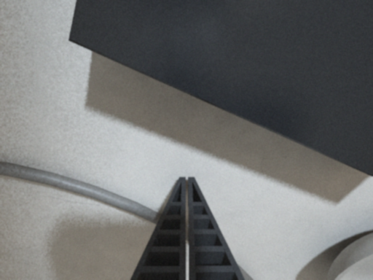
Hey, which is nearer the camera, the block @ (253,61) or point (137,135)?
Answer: That's the block @ (253,61).
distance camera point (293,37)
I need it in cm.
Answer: It's about 5.7 centimeters away.
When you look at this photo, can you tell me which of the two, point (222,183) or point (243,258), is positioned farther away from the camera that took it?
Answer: That's point (243,258).
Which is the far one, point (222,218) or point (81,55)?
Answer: That would be point (222,218).
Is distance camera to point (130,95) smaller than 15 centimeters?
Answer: Yep.
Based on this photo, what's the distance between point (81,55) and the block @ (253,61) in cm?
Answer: I'd say 5.6 centimeters.
